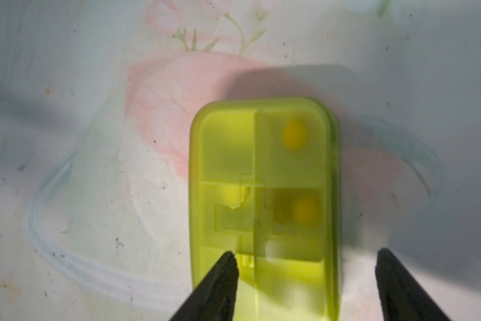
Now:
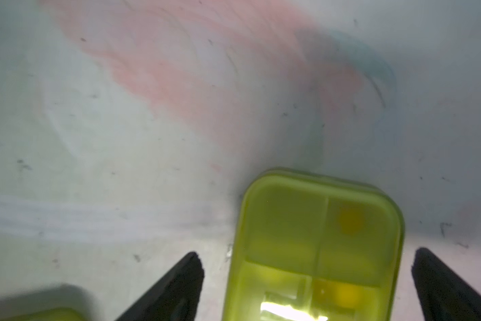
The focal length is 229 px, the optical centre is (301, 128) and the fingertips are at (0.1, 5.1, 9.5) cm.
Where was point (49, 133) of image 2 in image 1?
[134, 217]
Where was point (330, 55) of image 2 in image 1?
[364, 141]
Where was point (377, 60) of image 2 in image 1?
[417, 145]
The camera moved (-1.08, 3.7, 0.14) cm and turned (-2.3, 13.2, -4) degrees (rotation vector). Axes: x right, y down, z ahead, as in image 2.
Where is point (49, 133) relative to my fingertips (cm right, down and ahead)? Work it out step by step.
Match in image 1: (134, 217)
Lens distortion: small, but non-square pixels can throw off triangulation
Estimated depth ≈ 11.9 cm
Right of the camera = (x − centre x) × depth / focal length = (49 − 301) × 11.9 / 229 = -13.1 cm
Down from the camera = (y − centre y) × depth / focal length = (133 − 128) × 11.9 / 229 = 0.3 cm
Offset = (right, down, depth) − fingertips = (-13.1, 0.3, 11.9) − (0.1, 5.1, 9.5) = (-13.2, -4.8, 2.4) cm
Would closing now pinch that exact spot? no
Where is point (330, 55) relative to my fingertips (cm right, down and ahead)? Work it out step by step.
Match in image 1: (364, 141)
Lens distortion: small, but non-square pixels can throw off triangulation
Estimated depth ≈ 11.5 cm
Right of the camera ≈ 1.5 cm
Down from the camera ≈ -3.4 cm
Offset = (right, down, depth) − fingertips = (1.5, -3.4, 11.5) − (0.1, 5.1, 9.5) = (1.4, -8.5, 2.0) cm
Would closing now pinch that exact spot? no
